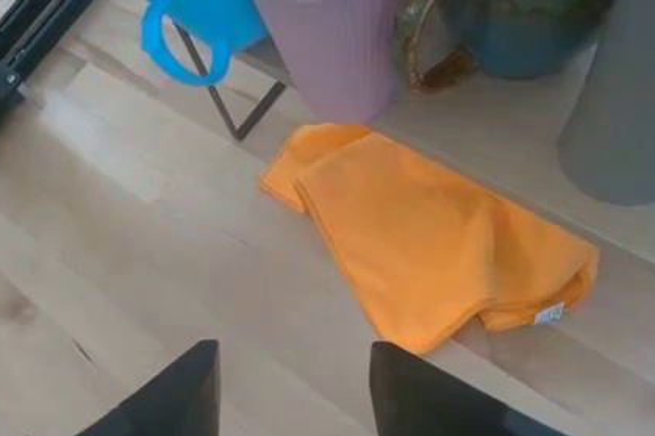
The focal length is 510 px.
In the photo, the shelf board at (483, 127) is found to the right of the gripper.
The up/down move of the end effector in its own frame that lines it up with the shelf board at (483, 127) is 37 mm up.
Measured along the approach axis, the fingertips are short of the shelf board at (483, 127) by 194 mm.
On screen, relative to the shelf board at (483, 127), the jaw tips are lower.
